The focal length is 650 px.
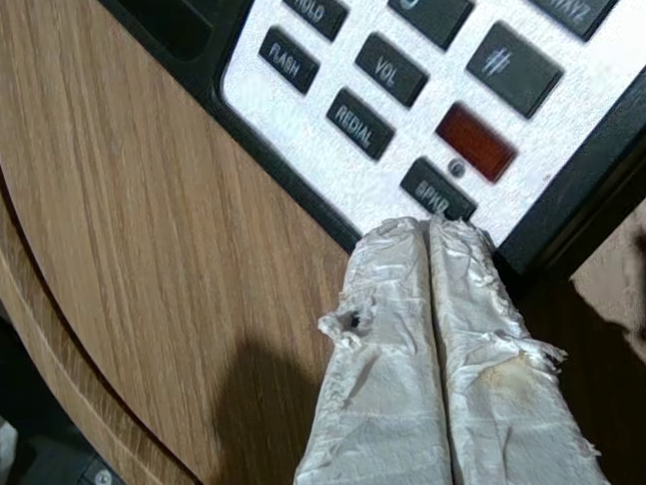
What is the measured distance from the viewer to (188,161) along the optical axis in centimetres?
20.3

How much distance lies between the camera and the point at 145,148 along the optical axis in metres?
0.212

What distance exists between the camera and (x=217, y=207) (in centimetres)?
19.9

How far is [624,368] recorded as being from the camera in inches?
5.46

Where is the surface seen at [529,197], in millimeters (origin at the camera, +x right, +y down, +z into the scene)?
(37, -8, 115)

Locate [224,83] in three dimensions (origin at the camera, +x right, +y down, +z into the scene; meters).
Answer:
(-0.023, -0.038, 0.158)

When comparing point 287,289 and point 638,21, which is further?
point 287,289

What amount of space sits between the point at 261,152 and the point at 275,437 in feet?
0.297

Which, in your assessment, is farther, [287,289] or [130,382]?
[130,382]

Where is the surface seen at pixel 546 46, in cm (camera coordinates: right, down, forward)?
(3.8, -3.3, 10.9)

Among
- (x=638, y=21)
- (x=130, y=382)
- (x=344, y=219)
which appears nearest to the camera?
(x=638, y=21)

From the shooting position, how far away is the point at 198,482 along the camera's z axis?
21.1 centimetres

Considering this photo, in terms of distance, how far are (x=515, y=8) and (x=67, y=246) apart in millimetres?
183

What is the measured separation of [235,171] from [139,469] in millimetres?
106

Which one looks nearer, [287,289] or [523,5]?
[523,5]

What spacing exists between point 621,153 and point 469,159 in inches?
1.08

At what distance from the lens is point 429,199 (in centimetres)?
12.7

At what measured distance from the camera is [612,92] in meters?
0.103

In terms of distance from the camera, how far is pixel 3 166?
0.253 m

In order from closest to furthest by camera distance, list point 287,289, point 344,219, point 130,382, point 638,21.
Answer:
point 638,21
point 344,219
point 287,289
point 130,382

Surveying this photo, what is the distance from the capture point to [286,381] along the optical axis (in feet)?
0.630

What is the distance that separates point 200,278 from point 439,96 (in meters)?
0.110

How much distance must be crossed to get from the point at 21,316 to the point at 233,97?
5.51 inches
